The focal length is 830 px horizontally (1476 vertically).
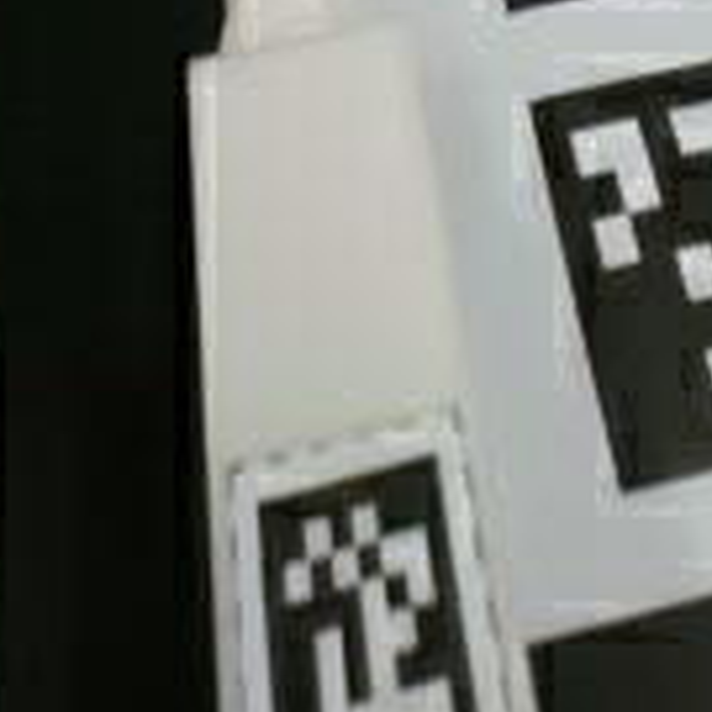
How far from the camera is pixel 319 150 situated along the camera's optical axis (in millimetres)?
107

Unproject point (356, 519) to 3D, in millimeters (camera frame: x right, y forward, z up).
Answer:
(0, 88, -10)

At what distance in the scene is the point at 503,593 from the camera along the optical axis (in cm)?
8.4

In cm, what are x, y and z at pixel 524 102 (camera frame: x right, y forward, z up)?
(3.0, 15.1, 2.6)

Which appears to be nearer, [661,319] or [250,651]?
[250,651]

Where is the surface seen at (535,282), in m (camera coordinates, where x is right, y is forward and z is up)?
(0.029, 0.136, 0.007)

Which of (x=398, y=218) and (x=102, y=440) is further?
(x=102, y=440)

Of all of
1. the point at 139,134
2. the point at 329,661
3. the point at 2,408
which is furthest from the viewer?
the point at 139,134

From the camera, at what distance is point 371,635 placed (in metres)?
0.083

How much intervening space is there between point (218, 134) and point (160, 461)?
3.3 cm

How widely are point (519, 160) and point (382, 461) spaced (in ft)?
0.219

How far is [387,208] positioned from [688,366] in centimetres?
5.6

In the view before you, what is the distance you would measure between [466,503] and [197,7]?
99 millimetres

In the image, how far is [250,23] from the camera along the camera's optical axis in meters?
0.123

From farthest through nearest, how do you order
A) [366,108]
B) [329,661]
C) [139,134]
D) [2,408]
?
[139,134]
[2,408]
[366,108]
[329,661]

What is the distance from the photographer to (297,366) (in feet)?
0.311

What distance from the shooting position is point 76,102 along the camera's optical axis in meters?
0.155

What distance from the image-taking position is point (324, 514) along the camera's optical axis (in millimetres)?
88

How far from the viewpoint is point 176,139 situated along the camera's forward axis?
150 mm

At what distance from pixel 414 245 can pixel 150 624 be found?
0.049 m

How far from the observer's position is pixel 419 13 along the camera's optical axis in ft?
0.526

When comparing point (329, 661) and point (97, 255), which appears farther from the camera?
point (97, 255)
